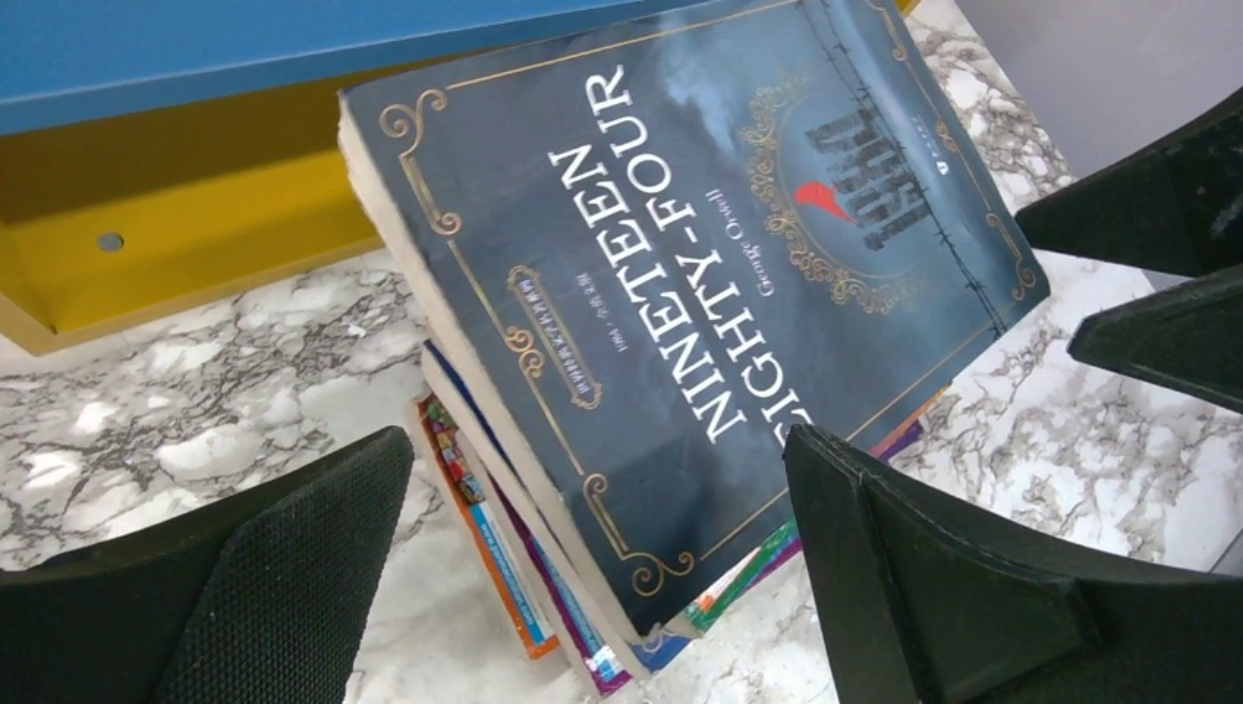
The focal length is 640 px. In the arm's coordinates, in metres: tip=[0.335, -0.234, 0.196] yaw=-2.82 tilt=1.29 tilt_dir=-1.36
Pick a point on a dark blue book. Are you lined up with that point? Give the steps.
Dark blue book: pixel (679, 197)
Where the gripper would land, going straight down: (588, 445)
Error right in the picture ≈ 0.021 m
Error up in the picture ≈ 0.070 m
Picture right, in the arm's axes = (cos(yaw), sin(yaw)) = (cos(-2.82), sin(-2.82)) = (-0.949, -0.316)
Picture up, in the arm's axes = (-sin(yaw), cos(yaw)) = (0.316, -0.949)
Move = error right · picture right + error up · picture up = 0.021 · (-0.949, -0.316) + 0.070 · (0.316, -0.949) = (0.002, -0.073) m
Target = tip + move = (0.335, -0.234) + (0.002, -0.073) = (0.337, -0.307) m
Distance to move = √(0.002² + (-0.073)²) = 0.073 m
Lined up (within 0.02 m)? 0.073 ≥ 0.02, so no
